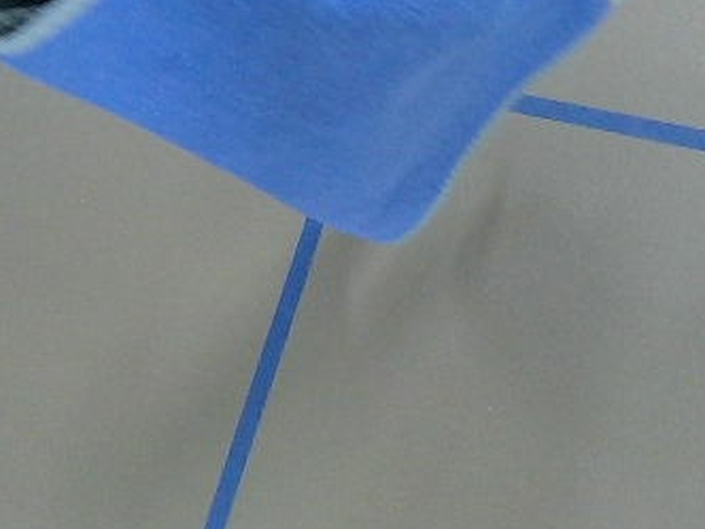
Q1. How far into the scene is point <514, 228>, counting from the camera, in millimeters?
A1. 467 mm

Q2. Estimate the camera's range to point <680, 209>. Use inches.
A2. 17.8 in

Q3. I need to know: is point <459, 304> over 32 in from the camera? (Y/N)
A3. N

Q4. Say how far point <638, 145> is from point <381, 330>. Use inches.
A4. 5.9 in

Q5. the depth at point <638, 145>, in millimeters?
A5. 462 mm

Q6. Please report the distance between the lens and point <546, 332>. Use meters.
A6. 0.454 m

